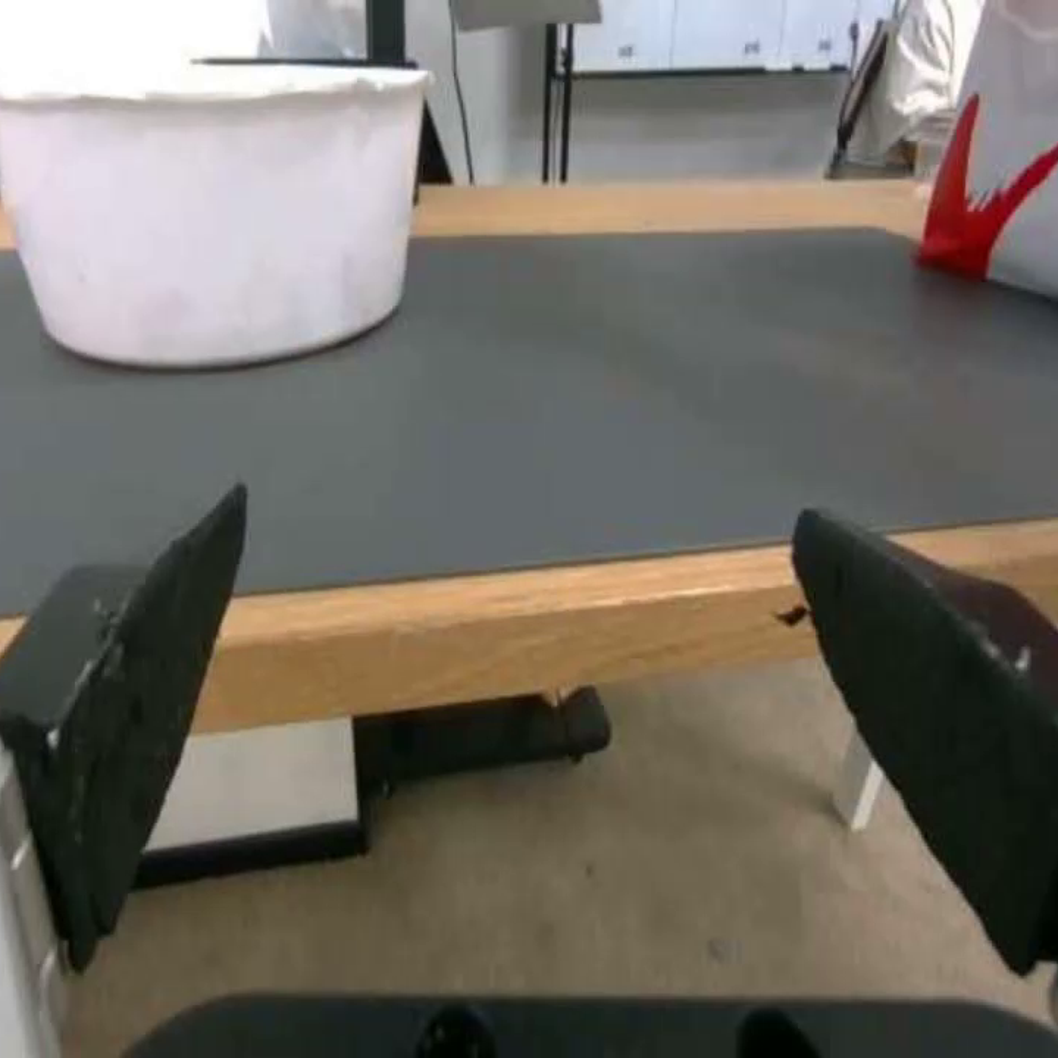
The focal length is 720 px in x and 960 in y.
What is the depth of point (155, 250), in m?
0.306
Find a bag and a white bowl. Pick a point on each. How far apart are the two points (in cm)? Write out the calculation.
Bag: at (1048, 203), depth ≈ 41.8 cm
White bowl: at (210, 215), depth ≈ 30.3 cm
Gap across the image ≈ 45.6 cm
Depth gap = 41.8 - 30.3 = 11.5 cm
Distance = √(gap across the image² + depth gap²) = √(45.6² + 11.5²) = 47.0 cm
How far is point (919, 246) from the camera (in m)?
0.565
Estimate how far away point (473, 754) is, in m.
1.239
